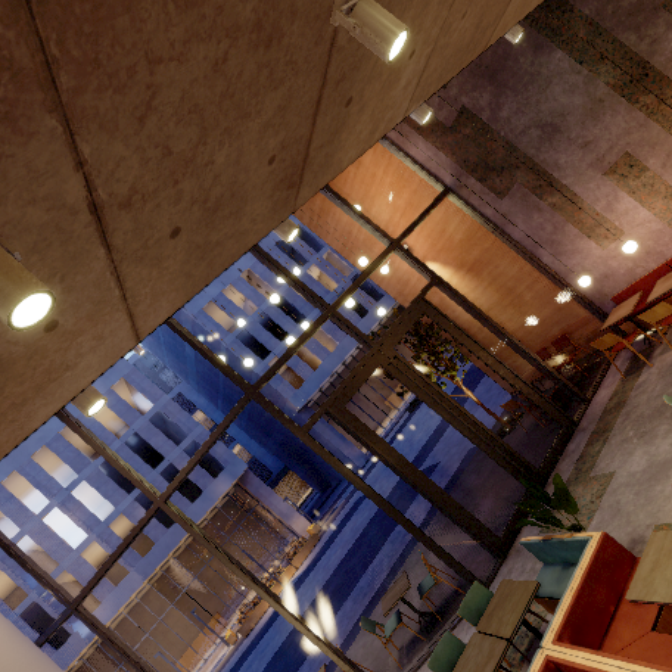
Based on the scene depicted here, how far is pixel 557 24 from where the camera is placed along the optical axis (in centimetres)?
728

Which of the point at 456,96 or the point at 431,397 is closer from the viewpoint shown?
the point at 431,397

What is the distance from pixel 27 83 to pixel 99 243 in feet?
2.45

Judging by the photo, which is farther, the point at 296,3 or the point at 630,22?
the point at 630,22

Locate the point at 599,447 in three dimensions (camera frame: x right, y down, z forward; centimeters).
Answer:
(401, 174, 714)

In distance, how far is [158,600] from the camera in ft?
104

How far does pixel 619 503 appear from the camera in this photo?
225 inches

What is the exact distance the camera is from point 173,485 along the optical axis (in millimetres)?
7023

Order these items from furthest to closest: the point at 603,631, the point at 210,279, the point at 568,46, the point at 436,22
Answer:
1. the point at 568,46
2. the point at 603,631
3. the point at 436,22
4. the point at 210,279

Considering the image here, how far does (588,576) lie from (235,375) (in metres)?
5.17

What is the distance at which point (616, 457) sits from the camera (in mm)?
6533

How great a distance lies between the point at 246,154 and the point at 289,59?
1.54ft

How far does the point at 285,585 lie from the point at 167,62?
85.9 ft

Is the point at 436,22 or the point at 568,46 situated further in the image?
the point at 568,46

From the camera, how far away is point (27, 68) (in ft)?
4.36

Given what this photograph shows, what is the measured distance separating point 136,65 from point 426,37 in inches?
103

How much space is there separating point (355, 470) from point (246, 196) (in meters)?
32.6

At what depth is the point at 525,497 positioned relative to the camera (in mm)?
7468

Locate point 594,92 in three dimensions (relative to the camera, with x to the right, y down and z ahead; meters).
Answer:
(3.80, -3.53, 7.49)

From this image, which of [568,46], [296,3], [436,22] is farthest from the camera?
[568,46]

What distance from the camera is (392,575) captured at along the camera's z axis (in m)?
11.6

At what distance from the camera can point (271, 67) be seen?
7.39ft

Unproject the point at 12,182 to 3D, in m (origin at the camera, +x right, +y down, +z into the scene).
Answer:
(-1.00, -0.46, 1.49)
